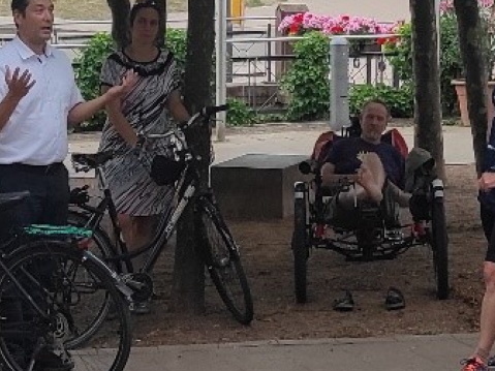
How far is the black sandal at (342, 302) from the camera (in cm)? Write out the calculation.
Edges: (332, 304), (355, 304)
Real size: about 12.5 cm
Size in pixels = 355 - 332 = 23 px
Focal length: about 1440 px
Distance from the camera = focal length * real size / size in pixels = 1440 * 12.5 / 23 = 782.6 cm
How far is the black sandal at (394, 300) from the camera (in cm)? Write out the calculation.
Edges: (394, 287), (394, 310)
Real size: about 13.1 cm
Size in pixels = 310 - 287 = 23 px
Distance from the camera = focal length * real size / size in pixels = 1440 * 13.1 / 23 = 820.2 cm
